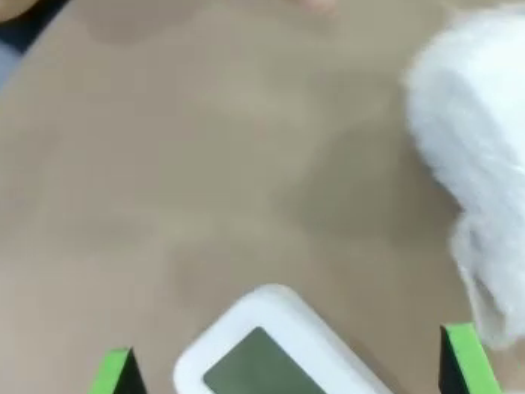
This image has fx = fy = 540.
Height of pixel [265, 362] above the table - 1.8 in.
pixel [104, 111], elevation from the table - 0.0 in.
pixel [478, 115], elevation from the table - 3.2 in.
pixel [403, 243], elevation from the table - 0.0 in.
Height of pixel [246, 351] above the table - 1.8 in.
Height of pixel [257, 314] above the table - 1.8 in.
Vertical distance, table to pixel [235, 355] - 1.8 in.
